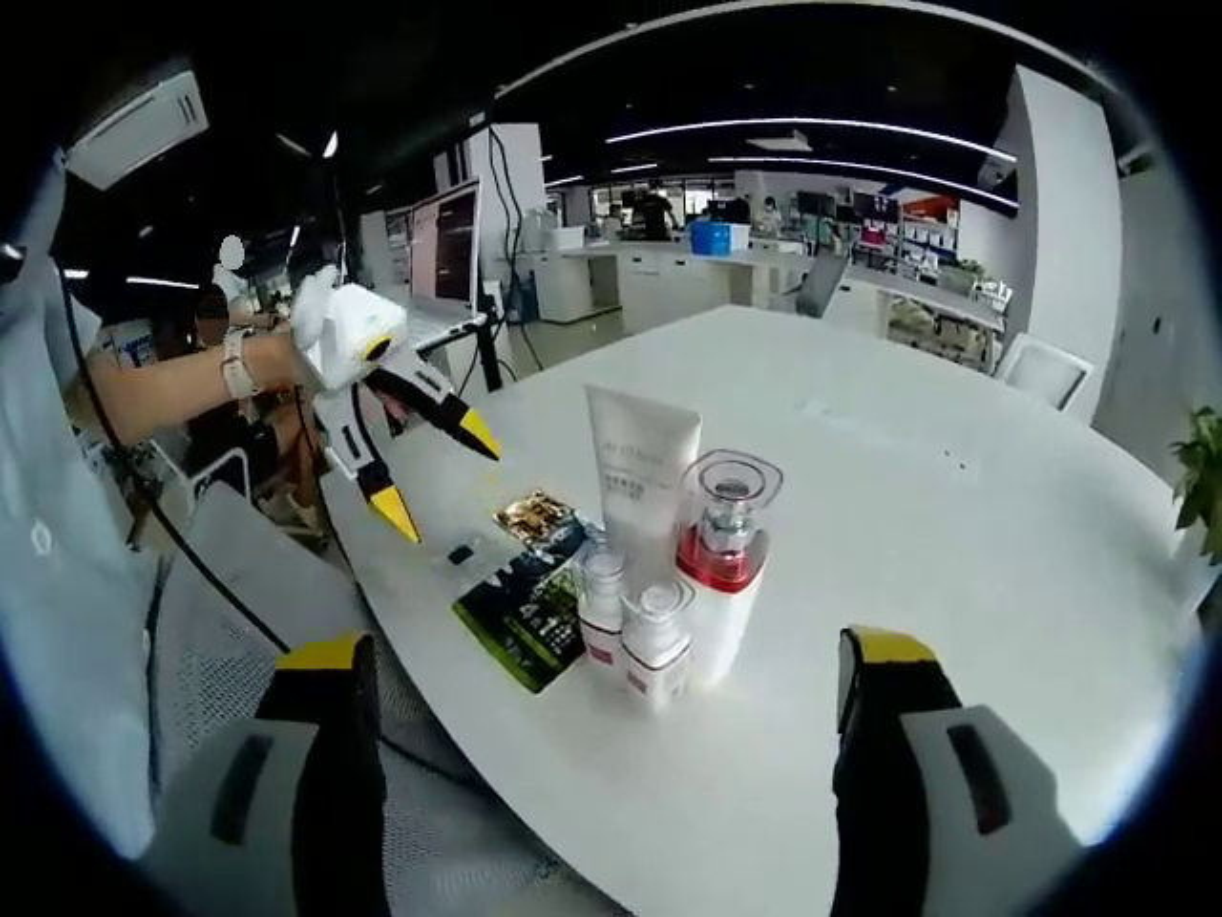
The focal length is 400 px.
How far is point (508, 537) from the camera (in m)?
0.37
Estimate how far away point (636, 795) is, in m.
0.17
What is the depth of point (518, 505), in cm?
41.4
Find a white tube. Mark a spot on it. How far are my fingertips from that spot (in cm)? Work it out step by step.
Where the fingertips would meet: at (640, 622), depth ≈ 12.8 cm
White tube: at (646, 440), depth ≈ 17.7 cm
Ahead = object depth - fingertip depth = 17.7 - 12.8 = 4.9 cm
Right of the fingertips ≈ 0.6 cm
Down from the fingertips ≈ -6.3 cm
Distance = √(ahead² + right² + down²) = √(4.9² + 0.6² + (-6.3)²) = 8.0 cm
